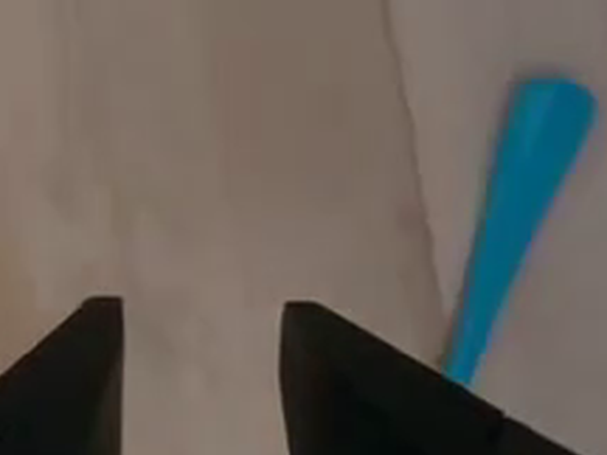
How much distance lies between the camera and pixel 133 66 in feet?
0.665

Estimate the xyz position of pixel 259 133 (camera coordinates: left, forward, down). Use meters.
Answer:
(0.011, 0.210, -0.022)

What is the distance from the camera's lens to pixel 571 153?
0.218m

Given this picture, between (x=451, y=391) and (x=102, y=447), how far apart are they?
31mm

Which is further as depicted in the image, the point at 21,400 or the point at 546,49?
the point at 546,49

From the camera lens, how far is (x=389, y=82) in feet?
0.692

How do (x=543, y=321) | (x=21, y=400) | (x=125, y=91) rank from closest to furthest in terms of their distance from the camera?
(x=21, y=400) → (x=125, y=91) → (x=543, y=321)

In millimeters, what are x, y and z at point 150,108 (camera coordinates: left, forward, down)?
(35, 205, -27)

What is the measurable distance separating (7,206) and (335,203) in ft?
0.252

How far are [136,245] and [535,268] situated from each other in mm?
93

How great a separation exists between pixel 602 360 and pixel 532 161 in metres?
0.052

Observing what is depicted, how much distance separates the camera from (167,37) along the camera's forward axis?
20.2 cm

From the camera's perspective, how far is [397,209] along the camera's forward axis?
0.714ft

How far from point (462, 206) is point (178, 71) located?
7.2 centimetres

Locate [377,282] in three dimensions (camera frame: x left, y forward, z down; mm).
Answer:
(-16, 221, 13)

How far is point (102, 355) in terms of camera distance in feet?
0.282

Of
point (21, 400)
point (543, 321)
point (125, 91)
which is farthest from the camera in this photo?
point (543, 321)

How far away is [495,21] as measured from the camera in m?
0.211

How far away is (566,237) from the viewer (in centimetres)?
22.4

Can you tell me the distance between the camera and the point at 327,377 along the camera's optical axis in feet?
0.291

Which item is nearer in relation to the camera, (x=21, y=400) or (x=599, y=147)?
(x=21, y=400)
